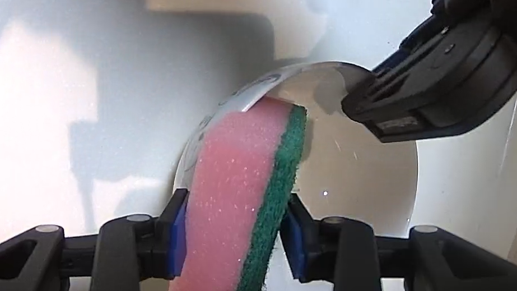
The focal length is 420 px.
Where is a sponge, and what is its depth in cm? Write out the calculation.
Position in the image: (249, 157)
Edges: (189, 194), (281, 218)
Span in pixels = sqrt((281 - 189)^2 + (218 - 194)^2) = 95 px
Physical span ≈ 2.7 cm
Depth = focal length * physical span / span in pixels = 420 * 2.7 / 95 = 11.9 cm
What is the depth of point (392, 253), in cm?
8.4
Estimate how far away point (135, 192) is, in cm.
22.0
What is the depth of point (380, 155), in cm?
23.3
